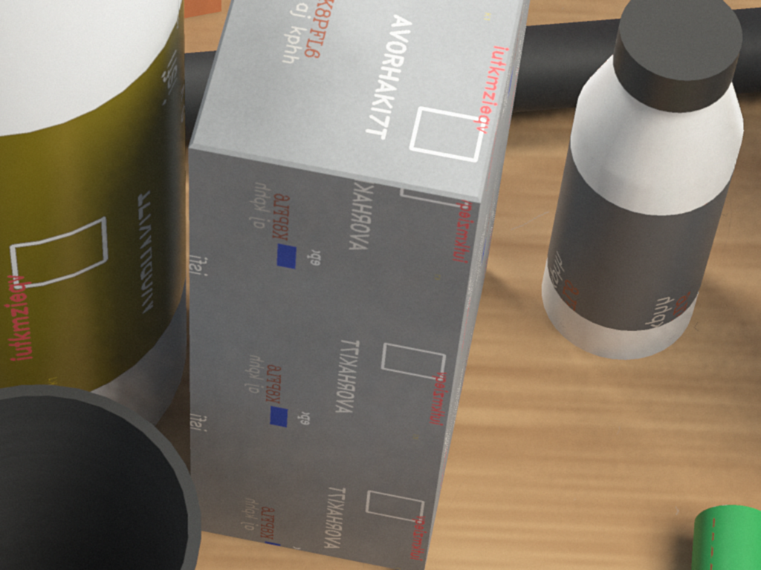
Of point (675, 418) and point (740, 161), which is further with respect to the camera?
point (740, 161)

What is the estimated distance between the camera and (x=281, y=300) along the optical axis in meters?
0.599

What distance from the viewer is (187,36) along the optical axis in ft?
2.586

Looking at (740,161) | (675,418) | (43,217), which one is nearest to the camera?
(43,217)

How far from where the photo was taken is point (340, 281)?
0.588 metres

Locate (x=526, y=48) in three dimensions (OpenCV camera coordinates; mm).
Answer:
(42, -67, 760)

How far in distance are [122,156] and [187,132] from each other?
15.2 cm

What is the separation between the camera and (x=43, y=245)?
0.612 metres

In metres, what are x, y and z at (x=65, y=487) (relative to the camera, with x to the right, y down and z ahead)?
(-0.077, 0.050, 0.657)

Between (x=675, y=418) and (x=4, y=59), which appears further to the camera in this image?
(x=675, y=418)

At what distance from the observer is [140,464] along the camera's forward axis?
2.088 ft

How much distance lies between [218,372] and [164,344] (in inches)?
2.46

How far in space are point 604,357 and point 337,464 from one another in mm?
110

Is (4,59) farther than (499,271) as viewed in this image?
No

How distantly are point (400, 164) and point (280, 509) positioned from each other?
0.496 ft

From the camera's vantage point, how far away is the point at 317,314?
0.601 metres

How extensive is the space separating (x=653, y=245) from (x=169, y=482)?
146 mm

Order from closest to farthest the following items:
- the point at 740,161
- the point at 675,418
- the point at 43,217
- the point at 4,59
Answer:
the point at 4,59 → the point at 43,217 → the point at 675,418 → the point at 740,161

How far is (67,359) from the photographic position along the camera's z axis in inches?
25.83

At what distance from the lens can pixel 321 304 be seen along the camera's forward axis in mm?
597

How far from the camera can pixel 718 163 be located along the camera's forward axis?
668mm

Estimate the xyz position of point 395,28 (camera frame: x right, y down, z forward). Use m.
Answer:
(0.003, -0.055, 0.576)

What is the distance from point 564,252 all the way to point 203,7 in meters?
0.147
